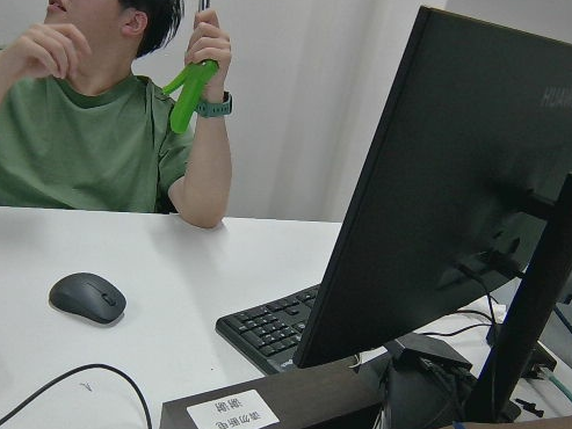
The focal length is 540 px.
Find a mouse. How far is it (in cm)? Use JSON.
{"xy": [82, 293], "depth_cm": 72.3}
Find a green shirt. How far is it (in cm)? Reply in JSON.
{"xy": [64, 148], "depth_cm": 101.4}
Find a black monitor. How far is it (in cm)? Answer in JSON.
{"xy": [497, 110], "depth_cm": 46.0}
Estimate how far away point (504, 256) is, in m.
0.646
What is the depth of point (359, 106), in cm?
202.1
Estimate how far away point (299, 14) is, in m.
2.155
